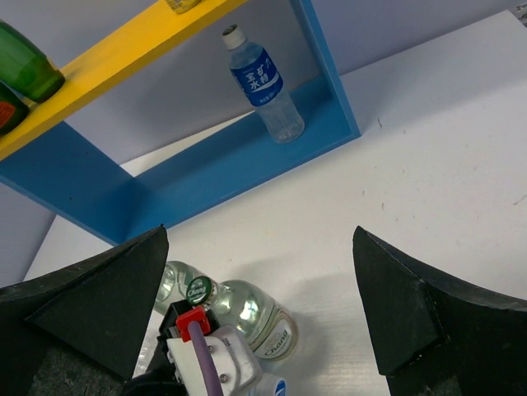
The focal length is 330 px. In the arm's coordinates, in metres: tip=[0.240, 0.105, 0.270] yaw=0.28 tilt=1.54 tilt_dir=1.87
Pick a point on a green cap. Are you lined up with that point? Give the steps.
Green cap: pixel (200, 288)
Spot straight below the gripper: (387, 355)
Gap right in the image ≈ -0.117 m
Gap up in the image ≈ 0.032 m
Image right, in the arm's axes = (cos(yaw), sin(yaw)) = (cos(0.28), sin(0.28)) = (0.961, 0.276)
Image up, in the arm's axes = (-sin(yaw), cos(yaw)) = (-0.276, 0.961)
Move = gap right × image right + gap up × image up = -0.117 × (0.961, 0.276) + 0.032 × (-0.276, 0.961) = (-0.121, -0.002) m
New position = tip + move = (0.240, 0.105) + (-0.121, -0.002) = (0.119, 0.103) m
Distance to move = √((-0.121)² + (-0.002)²) = 0.121 m
Lined up (within 0.02 m)? 0.121 ≥ 0.02, so no
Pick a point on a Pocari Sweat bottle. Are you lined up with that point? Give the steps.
Pocari Sweat bottle: pixel (253, 69)
Spot straight below the gripper: (387, 355)
Gap right in the image ≈ -0.084 m
Gap up in the image ≈ 0.357 m
Image right, in the arm's axes = (cos(yaw), sin(yaw)) = (cos(0.28), sin(0.28)) = (0.961, 0.276)
Image up, in the arm's axes = (-sin(yaw), cos(yaw)) = (-0.276, 0.961)
Move = gap right × image right + gap up × image up = -0.084 × (0.961, 0.276) + 0.357 × (-0.276, 0.961) = (-0.179, 0.320) m
New position = tip + move = (0.240, 0.105) + (-0.179, 0.320) = (0.061, 0.425) m
Distance to move = √((-0.179)² + 0.320²) = 0.367 m
Lined up (within 0.02 m)? 0.367 ≥ 0.02, so no
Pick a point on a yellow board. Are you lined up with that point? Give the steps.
Yellow board: pixel (158, 29)
Spot straight below the gripper: (387, 355)
Gap right in the image ≈ -0.161 m
Gap up in the image ≈ 0.350 m
Image right, in the arm's axes = (cos(yaw), sin(yaw)) = (cos(0.28), sin(0.28)) = (0.961, 0.276)
Image up, in the arm's axes = (-sin(yaw), cos(yaw)) = (-0.276, 0.961)
Move = gap right × image right + gap up × image up = -0.161 × (0.961, 0.276) + 0.350 × (-0.276, 0.961) = (-0.251, 0.292) m
New position = tip + move = (0.240, 0.105) + (-0.251, 0.292) = (-0.011, 0.397) m
Distance to move = √((-0.251)² + 0.292²) = 0.385 m
Lined up (within 0.02 m)? 0.385 ≥ 0.02, so no
